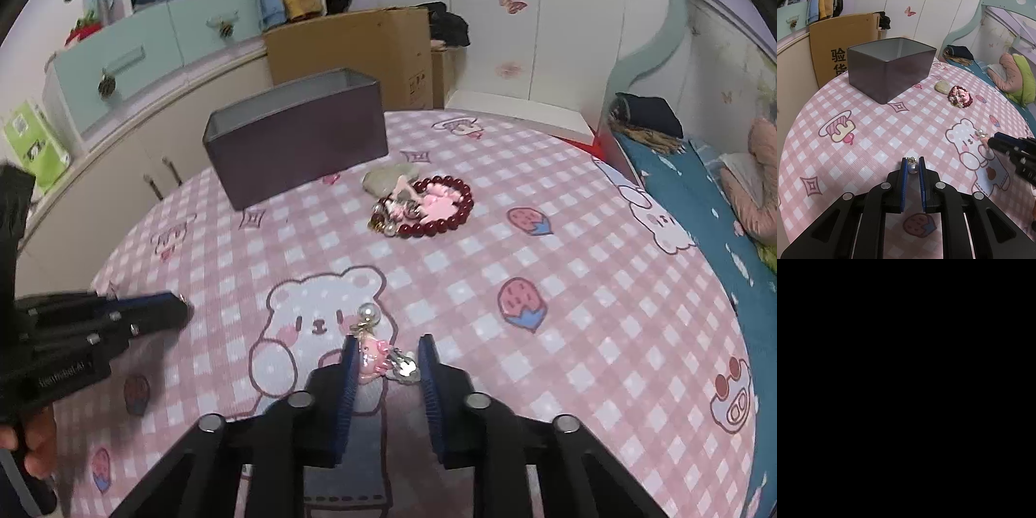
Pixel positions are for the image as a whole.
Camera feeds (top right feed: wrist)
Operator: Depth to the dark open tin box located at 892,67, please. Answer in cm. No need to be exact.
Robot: around 14 centimetres
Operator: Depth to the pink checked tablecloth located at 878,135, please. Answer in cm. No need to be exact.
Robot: around 15 centimetres
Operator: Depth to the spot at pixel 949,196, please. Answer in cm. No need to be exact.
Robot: around 6 centimetres
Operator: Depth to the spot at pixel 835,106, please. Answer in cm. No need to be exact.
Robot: around 16 centimetres
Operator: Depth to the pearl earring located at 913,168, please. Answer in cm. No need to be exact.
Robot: around 12 centimetres
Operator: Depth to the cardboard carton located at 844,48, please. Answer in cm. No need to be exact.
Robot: around 58 centimetres
